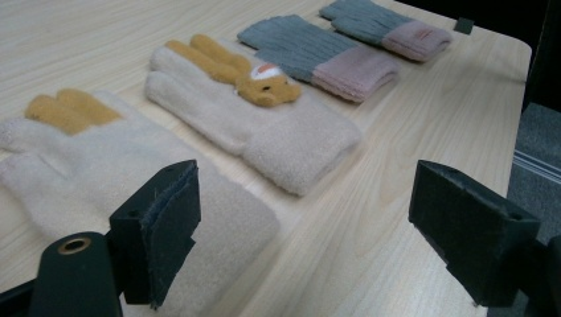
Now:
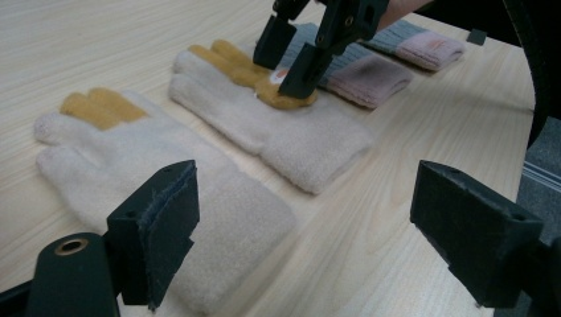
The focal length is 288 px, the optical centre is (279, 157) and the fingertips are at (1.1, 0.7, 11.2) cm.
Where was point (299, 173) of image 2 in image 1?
[283, 174]
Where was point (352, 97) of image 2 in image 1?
[338, 91]
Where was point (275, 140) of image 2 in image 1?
[258, 140]
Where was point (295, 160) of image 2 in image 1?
[279, 160]
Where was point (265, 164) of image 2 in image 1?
[247, 165]
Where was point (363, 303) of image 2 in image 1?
[352, 310]
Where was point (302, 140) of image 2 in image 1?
[285, 139]
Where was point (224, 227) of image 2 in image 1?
[202, 237]
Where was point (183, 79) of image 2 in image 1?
[160, 77]
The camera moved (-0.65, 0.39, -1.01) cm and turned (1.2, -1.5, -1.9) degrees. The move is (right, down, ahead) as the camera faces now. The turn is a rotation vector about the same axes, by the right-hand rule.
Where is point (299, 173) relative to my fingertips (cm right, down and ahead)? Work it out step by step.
In image 1: (283, 174)
Lens distortion: small
Without the rotation = (283, 174) rotated by (-1.2, 1.5, 1.9) degrees = (290, 180)
Disparity in x = 290 − 299 = -9 px, too small to triangulate
Depth ≈ 18.5 cm
Right of the camera = (x − centre x) × depth ÷ focal length = (299 − 279) × 18.5 ÷ 288 = 1.3 cm
Down from the camera = (y − centre y) × depth ÷ focal length = (173 − 157) × 18.5 ÷ 288 = 1.0 cm
Offset = (right, down, depth) − fingertips = (1.3, 1.0, 18.5) − (1.1, 0.7, 11.2) = (0.2, 0.3, 7.3) cm
Would the fingertips close on that exact spot? no
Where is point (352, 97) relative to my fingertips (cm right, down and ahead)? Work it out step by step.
In image 1: (338, 91)
Lens distortion: small
Without the rotation = (338, 91) rotated by (-1.2, 1.5, 1.9) degrees = (348, 99)
Disparity in x = 348 − 352 = -4 px, too small to triangulate
Depth ≈ 25.1 cm
Right of the camera = (x − centre x) × depth ÷ focal length = (352 − 279) × 25.1 ÷ 288 = 6.4 cm
Down from the camera = (y − centre y) × depth ÷ focal length = (97 − 157) × 25.1 ÷ 288 = -5.2 cm
Offset = (right, down, depth) − fingertips = (6.4, -5.2, 25.1) − (1.1, 0.7, 11.2) = (5.3, -5.9, 13.9) cm
Would the fingertips close on that exact spot? no
